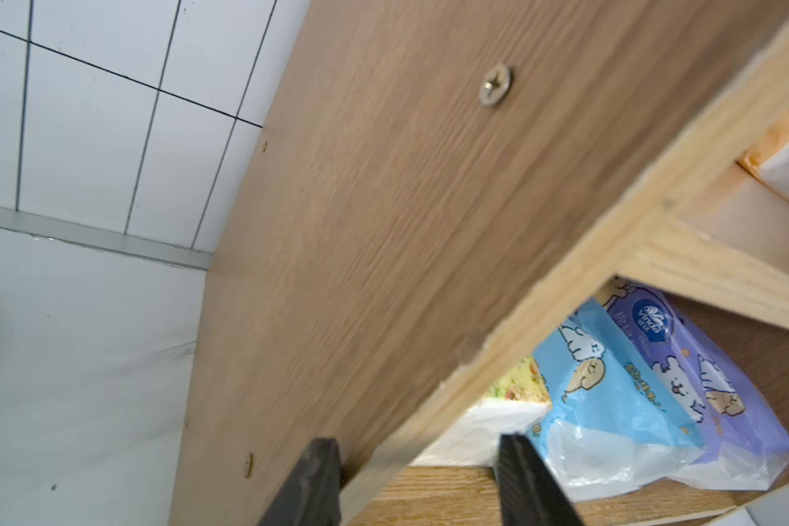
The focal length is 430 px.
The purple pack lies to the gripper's right.
